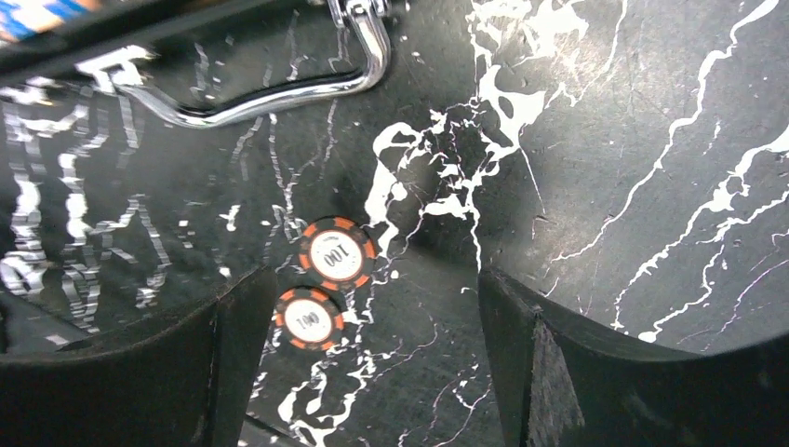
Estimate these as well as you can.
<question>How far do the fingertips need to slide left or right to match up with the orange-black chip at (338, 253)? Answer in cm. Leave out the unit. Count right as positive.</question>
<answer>-2.0</answer>
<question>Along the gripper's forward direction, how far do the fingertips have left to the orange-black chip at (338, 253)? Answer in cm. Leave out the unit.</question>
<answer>3.8</answer>
